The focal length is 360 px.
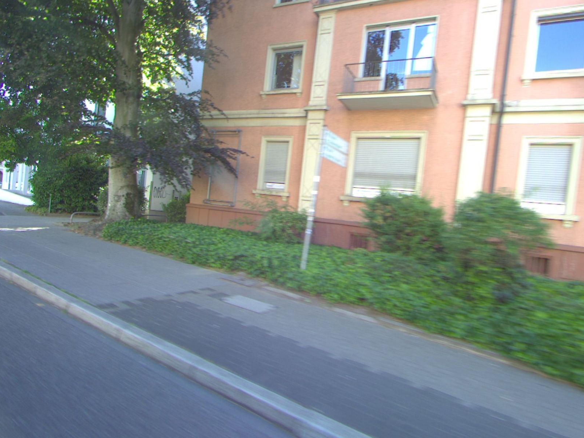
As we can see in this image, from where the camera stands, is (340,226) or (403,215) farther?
(340,226)

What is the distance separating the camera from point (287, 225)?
10.5 meters

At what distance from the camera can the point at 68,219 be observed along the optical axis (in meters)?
17.7

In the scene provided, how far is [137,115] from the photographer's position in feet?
41.8

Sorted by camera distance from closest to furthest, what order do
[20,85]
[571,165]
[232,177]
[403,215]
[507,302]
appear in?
[507,302], [403,215], [571,165], [20,85], [232,177]

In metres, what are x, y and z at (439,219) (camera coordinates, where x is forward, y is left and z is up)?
(7.25, -3.02, -0.02)

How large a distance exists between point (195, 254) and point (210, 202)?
6733mm

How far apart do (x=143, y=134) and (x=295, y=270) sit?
24.5 ft

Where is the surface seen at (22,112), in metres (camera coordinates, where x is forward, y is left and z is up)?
(15.38, 11.05, 4.18)

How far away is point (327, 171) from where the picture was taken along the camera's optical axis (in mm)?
12040

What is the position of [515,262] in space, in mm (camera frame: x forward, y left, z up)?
(5361, -3418, -648)

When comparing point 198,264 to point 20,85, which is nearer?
point 198,264

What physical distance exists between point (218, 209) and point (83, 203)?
8.56 m

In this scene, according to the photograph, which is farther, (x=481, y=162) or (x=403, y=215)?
(x=481, y=162)

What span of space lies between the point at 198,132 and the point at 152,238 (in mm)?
4213

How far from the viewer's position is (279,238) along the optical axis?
1053 centimetres

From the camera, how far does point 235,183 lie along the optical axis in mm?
14561

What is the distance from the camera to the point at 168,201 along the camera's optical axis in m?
21.2

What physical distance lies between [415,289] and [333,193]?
20.6ft

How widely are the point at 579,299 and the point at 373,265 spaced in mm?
3118

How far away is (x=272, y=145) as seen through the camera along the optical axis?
14061 millimetres

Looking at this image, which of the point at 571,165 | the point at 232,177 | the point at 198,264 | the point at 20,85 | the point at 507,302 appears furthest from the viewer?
the point at 232,177

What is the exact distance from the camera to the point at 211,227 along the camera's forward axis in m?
13.7
